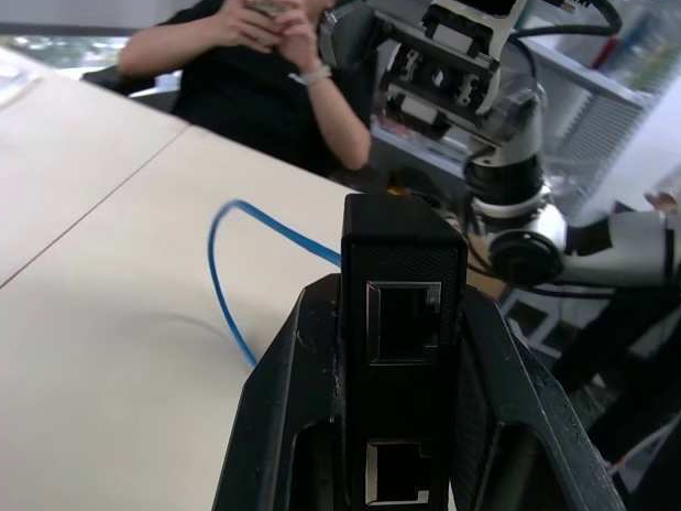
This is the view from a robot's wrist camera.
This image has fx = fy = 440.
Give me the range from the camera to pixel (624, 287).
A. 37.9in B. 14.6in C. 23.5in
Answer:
B
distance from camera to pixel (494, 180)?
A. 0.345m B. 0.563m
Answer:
A
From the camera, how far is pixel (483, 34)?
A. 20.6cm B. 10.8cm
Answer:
A
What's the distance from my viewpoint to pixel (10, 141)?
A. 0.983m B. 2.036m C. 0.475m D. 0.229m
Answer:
C
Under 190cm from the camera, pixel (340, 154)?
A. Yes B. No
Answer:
A
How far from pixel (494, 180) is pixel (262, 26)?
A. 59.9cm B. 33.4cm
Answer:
A
